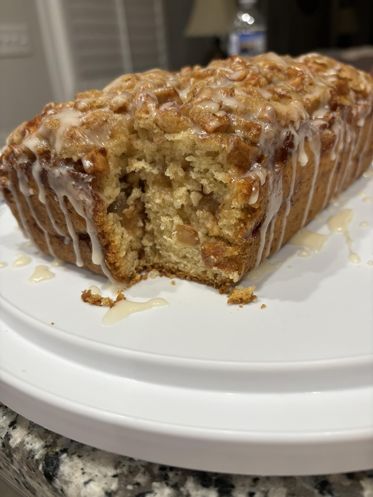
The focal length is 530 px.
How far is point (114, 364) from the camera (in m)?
0.24
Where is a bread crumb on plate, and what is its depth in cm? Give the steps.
Pixel: (100, 299)
Edge pixels: (81, 297), (125, 299)
Size in pixels = √((125 - 81)² + (299 - 297)²) = 44 px
Actual size ≈ 2.2 cm
Distance from the camera = focal length · actual size / size in pixels = 530 · 2.2 / 44 = 26.5 cm
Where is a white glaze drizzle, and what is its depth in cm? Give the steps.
Pixel: (292, 186)
Edge pixels: (279, 249), (295, 130)
Size in pixels = √((295 - 279)² + (249 - 130)²) = 120 px
Actual size ≈ 6.5 cm
Distance from the camera = focal length · actual size / size in pixels = 530 · 6.5 / 120 = 28.7 cm
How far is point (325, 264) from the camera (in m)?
0.29
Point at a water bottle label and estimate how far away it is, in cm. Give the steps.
Pixel: (247, 44)
Edge pixels: (229, 45), (265, 41)
Size in pixels = √((265 - 229)² + (45 - 41)²) = 36 px
Actual size ≈ 6.5 cm
Distance from the camera = focal length · actual size / size in pixels = 530 · 6.5 / 36 = 95.7 cm
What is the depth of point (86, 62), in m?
0.80
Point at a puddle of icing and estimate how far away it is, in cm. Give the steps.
Pixel: (129, 309)
Edge pixels: (102, 318), (166, 300)
Size in pixels = √((166 - 102)² + (318 - 300)²) = 66 px
Actual size ≈ 3.4 cm
Distance from the camera = focal length · actual size / size in pixels = 530 · 3.4 / 66 = 27.3 cm
